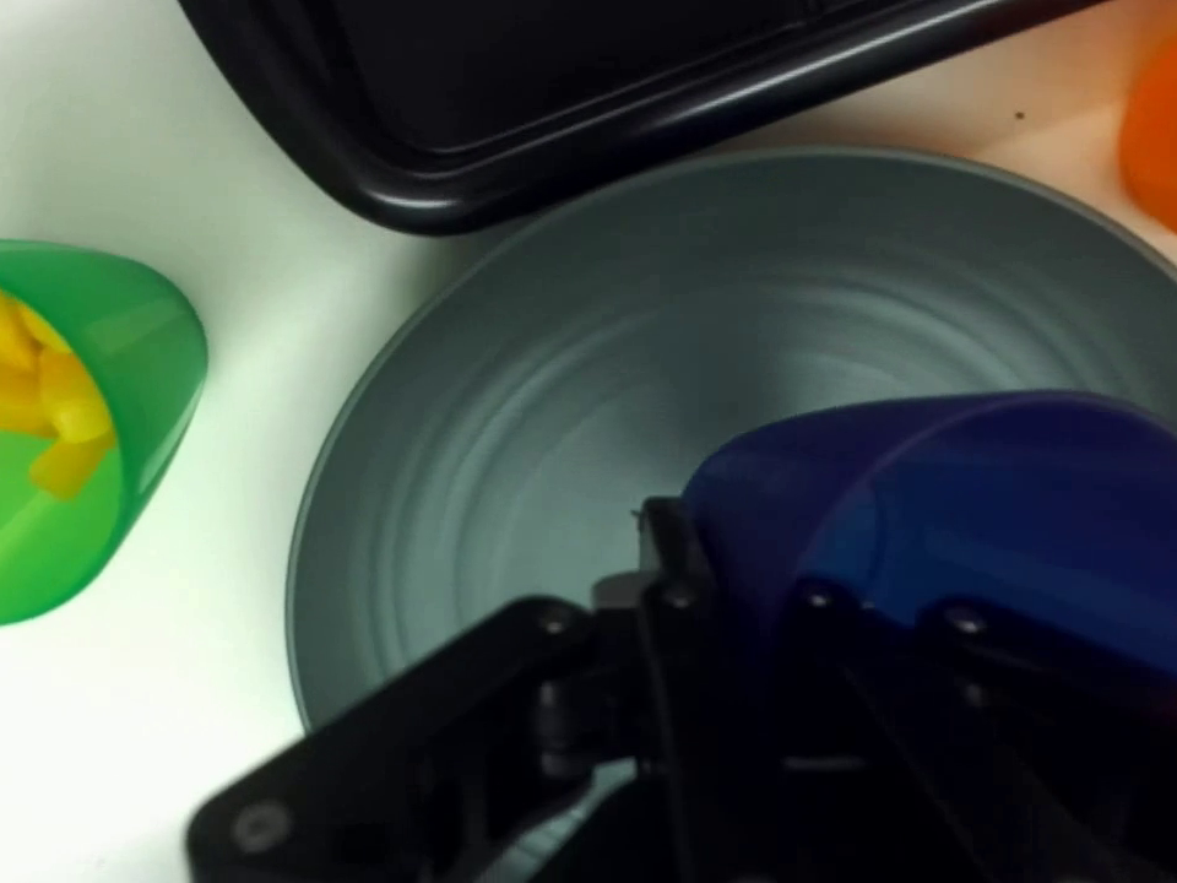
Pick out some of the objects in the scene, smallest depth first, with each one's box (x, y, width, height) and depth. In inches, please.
yellow plastic piece: [38, 350, 75, 93]; 7.7 in
yellow plastic piece: [28, 433, 87, 69]; 8.5 in
black plastic tray: [181, 0, 918, 233]; 8.7 in

